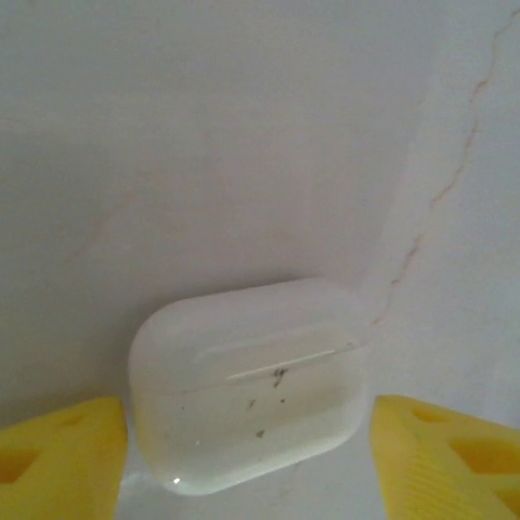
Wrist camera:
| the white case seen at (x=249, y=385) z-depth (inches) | 3.5 |
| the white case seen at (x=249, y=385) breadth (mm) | 55 |
